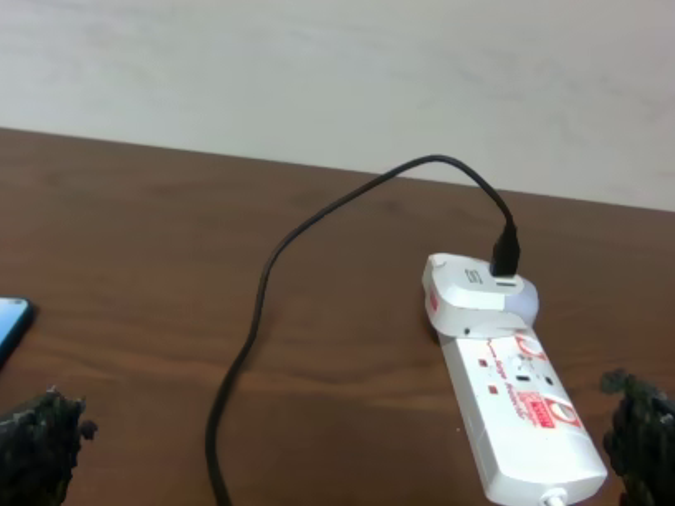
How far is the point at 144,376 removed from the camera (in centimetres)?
31.2

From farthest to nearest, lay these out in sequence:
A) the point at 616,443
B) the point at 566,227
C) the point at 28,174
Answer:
the point at 566,227 > the point at 28,174 > the point at 616,443

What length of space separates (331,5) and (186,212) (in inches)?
9.63

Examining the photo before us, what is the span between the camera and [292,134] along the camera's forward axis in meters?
0.584

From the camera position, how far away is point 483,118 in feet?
1.898

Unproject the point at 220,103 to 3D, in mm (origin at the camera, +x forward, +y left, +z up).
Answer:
(563, 123, 158)

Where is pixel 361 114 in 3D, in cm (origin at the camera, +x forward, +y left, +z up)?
(57.3, -2.5, 14.8)

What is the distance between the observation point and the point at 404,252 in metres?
0.463

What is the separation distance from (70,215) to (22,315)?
0.144 m

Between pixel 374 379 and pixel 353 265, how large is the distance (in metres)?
0.124

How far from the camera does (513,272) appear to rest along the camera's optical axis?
33.7 centimetres

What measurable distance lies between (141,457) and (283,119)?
15.52 inches

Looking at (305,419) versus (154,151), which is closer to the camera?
(305,419)

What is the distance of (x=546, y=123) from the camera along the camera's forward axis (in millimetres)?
583

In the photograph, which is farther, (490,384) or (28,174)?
(28,174)

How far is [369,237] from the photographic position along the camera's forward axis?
18.83 inches

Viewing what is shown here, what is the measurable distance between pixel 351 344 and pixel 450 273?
0.262 ft

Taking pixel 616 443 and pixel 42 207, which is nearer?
pixel 616 443

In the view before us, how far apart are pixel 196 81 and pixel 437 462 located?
43.9cm

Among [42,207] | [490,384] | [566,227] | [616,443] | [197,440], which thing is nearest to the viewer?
[616,443]

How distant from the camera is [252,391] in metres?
0.314

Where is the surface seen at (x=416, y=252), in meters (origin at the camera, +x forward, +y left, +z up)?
(0.465, -0.068, 0.001)

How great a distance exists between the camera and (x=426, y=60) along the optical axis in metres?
0.546
